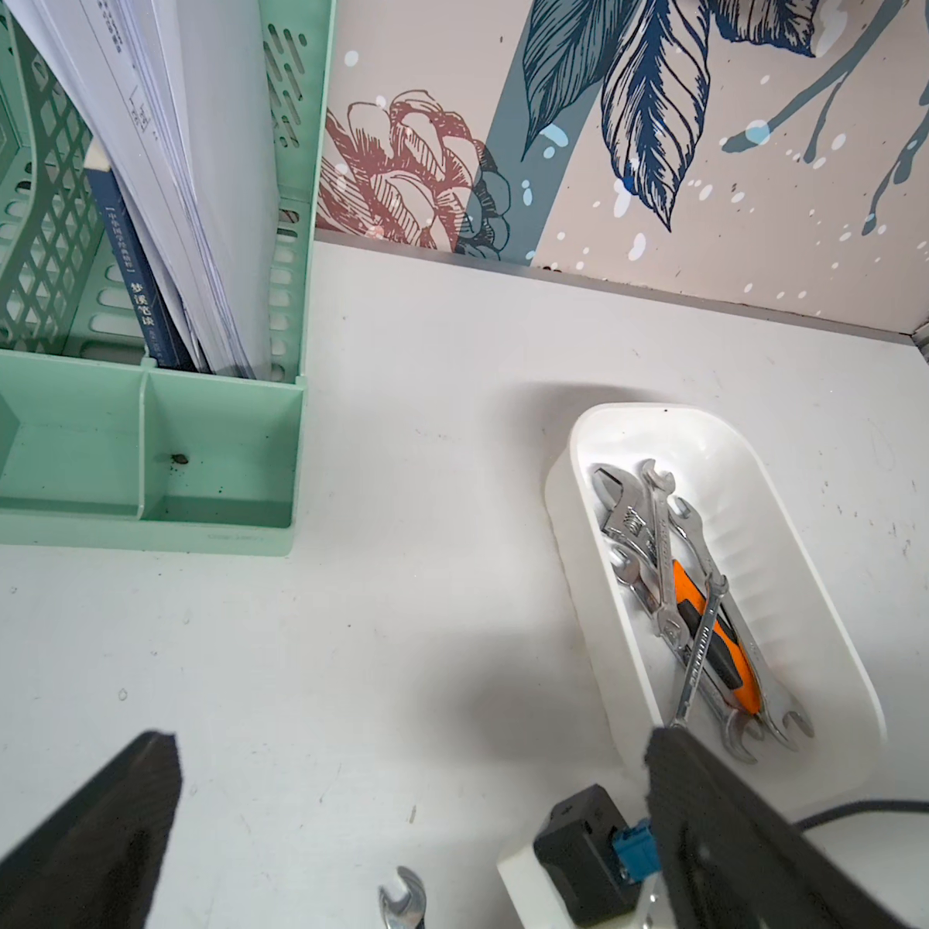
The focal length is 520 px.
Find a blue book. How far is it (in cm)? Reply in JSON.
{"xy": [163, 340], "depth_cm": 27.6}
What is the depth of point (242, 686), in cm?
29.9
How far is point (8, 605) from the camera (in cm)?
28.9
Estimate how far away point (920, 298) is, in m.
0.669
